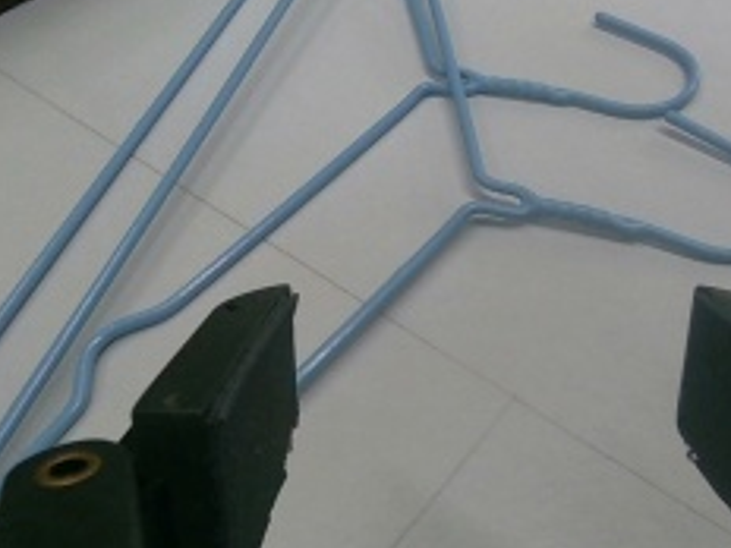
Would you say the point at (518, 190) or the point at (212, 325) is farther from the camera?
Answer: The point at (518, 190).
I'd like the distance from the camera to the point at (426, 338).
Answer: 19.4 cm.
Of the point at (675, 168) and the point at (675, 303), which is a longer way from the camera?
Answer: The point at (675, 168).
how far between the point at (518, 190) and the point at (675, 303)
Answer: 6.2 cm.
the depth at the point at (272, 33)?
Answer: 29.8 cm.
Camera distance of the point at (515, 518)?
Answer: 15.9 cm.
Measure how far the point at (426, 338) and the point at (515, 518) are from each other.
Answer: 5.6 cm.
